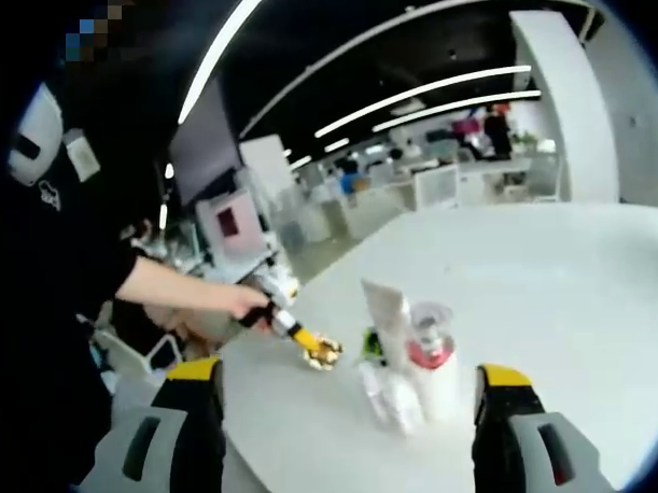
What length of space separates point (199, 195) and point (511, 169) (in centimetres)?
247.8

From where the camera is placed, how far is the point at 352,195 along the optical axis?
290.8cm

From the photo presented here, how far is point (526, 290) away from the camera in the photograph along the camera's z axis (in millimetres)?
323

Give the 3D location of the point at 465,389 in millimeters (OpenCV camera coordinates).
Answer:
(181, 190, 221)

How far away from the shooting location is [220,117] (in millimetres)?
543

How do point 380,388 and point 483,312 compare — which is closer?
point 380,388

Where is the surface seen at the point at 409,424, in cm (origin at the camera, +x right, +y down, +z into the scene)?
(8.5, 19.2, 18.0)

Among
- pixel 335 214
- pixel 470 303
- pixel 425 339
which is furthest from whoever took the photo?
pixel 335 214

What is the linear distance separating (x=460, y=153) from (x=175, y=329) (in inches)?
194.55

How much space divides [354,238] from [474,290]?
2.78 metres

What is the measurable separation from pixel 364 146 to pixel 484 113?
2823 mm

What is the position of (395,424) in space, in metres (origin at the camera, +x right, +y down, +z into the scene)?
(0.082, 0.228, 0.218)

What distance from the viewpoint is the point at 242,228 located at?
825 mm

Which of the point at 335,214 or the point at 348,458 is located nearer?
the point at 348,458

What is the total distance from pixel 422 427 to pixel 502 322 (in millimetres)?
227

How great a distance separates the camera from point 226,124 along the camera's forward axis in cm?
53.5

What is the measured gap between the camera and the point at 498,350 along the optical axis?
24.9 cm

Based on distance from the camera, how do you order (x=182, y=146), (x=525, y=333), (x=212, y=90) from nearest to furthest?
(x=525, y=333), (x=212, y=90), (x=182, y=146)

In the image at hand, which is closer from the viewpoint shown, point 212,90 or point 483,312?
point 483,312

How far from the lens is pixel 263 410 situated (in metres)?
0.31

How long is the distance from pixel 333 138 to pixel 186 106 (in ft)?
12.50

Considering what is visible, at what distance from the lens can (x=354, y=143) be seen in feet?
16.28

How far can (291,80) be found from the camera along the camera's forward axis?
2.79 meters
